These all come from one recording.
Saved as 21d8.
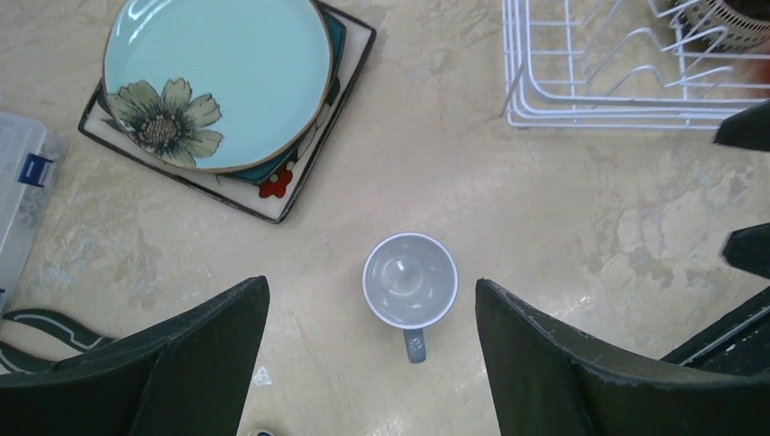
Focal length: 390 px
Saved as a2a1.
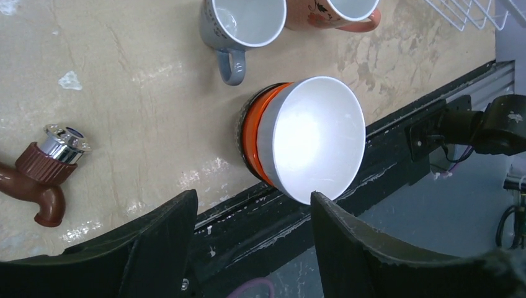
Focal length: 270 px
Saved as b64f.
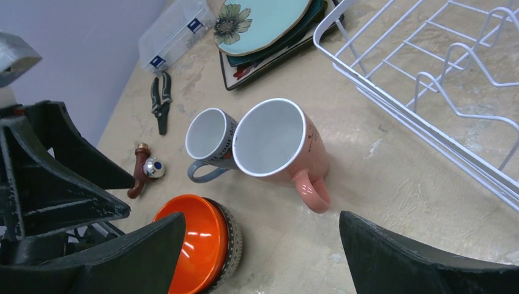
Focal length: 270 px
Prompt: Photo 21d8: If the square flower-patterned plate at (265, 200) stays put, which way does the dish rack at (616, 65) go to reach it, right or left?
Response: left

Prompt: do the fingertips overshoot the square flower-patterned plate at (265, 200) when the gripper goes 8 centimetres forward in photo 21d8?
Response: no

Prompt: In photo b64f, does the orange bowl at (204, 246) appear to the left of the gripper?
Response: yes

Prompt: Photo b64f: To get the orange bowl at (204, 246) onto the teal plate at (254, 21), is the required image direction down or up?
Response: up

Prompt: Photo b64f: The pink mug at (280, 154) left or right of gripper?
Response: right

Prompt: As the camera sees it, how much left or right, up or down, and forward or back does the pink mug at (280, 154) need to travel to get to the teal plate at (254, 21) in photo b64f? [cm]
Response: 3.4 centimetres left, 22.4 centimetres up, 14.1 centimetres forward

